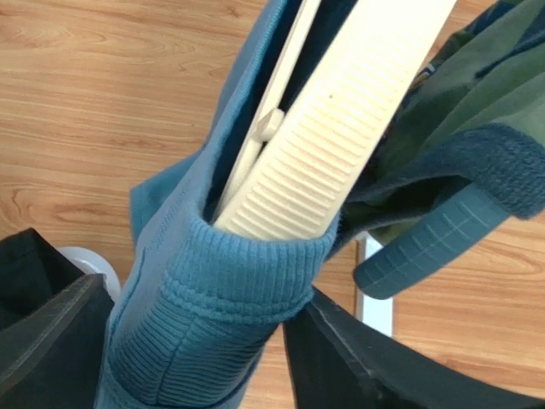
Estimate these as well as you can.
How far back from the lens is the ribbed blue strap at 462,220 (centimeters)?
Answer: 15.3
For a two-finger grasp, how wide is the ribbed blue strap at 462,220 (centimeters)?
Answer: 1.5
